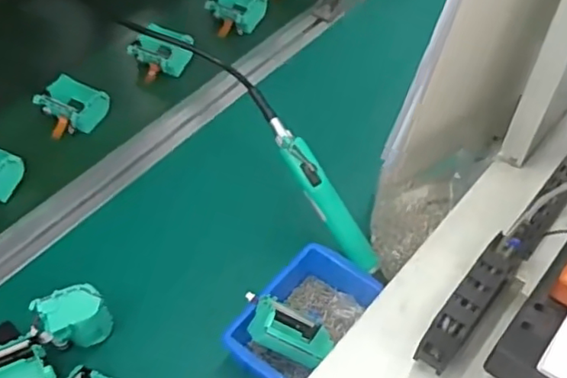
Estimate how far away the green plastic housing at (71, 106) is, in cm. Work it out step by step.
Edge pixels: (52, 137), (106, 93)
True size ≈ 9.0 cm
Apparent size = √((106 − 52)² + (137 − 93)²) = 70 px
Focal length ≈ 600 px
Distance from the camera = focal length × true size / apparent size = 600 × 9.0 / 70 = 77.1 cm
